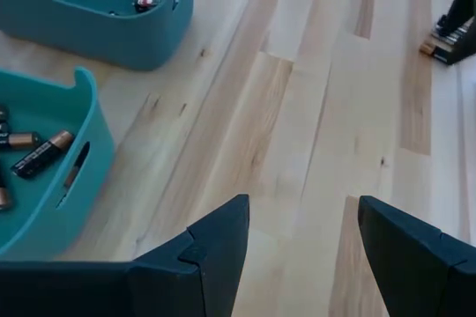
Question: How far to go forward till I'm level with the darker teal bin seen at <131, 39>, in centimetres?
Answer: 17.4 cm

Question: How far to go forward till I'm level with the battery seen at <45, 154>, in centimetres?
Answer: 12.4 cm

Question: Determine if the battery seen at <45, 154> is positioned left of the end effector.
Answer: yes

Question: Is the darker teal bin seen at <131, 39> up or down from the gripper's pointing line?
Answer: up

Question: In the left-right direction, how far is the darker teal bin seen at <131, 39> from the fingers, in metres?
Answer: left by 0.141 m

